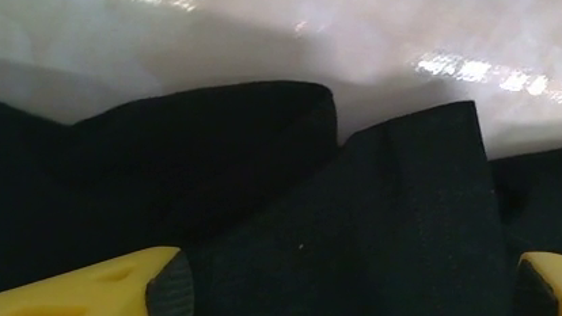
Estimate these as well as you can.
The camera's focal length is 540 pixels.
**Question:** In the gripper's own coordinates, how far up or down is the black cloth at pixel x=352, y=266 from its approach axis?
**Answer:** In the end effector's frame, the vertical correction needed to align with the black cloth at pixel x=352, y=266 is 2.2 cm down.

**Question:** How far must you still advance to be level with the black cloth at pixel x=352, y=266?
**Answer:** Only counting the approach direction, the black cloth at pixel x=352, y=266 is forward of the fingertip plane by 2.4 cm.

